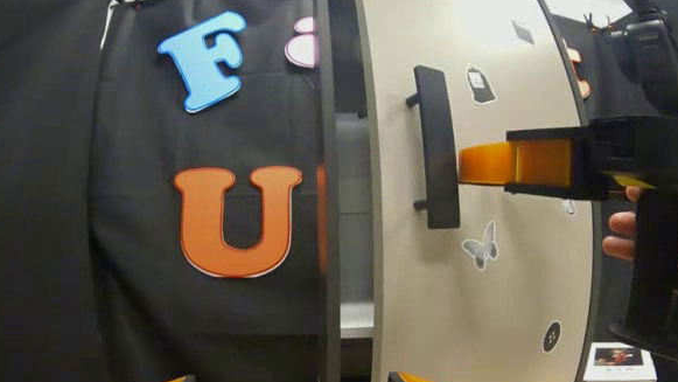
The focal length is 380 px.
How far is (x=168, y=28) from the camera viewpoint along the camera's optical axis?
0.92 m

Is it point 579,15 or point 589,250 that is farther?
point 579,15

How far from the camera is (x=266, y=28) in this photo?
0.95 meters

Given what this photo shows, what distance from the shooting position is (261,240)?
0.79 m

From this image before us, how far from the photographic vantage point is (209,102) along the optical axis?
2.903 ft

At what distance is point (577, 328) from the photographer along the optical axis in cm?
38.6

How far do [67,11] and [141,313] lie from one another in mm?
940

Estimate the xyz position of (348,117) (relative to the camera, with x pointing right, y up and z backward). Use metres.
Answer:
(0.012, 0.094, -0.411)

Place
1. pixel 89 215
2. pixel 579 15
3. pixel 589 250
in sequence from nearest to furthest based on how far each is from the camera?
1. pixel 589 250
2. pixel 89 215
3. pixel 579 15

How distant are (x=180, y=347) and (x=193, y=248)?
27.4 centimetres

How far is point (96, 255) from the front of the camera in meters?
0.75

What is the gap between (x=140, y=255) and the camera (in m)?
0.77

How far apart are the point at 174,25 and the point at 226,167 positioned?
0.55 meters

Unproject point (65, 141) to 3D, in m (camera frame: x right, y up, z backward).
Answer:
(-0.636, 0.146, -0.704)

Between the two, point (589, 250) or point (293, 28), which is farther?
point (293, 28)

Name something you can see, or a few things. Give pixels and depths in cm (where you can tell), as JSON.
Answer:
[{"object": "black door handle", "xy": [435, 147]}, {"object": "dark cabinet", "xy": [330, 202], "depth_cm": 39.5}]

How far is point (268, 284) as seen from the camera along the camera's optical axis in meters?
0.76

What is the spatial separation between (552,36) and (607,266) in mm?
857
